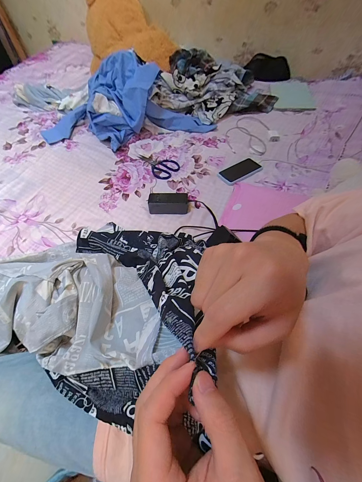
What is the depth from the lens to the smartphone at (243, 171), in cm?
77.4
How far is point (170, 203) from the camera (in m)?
0.669
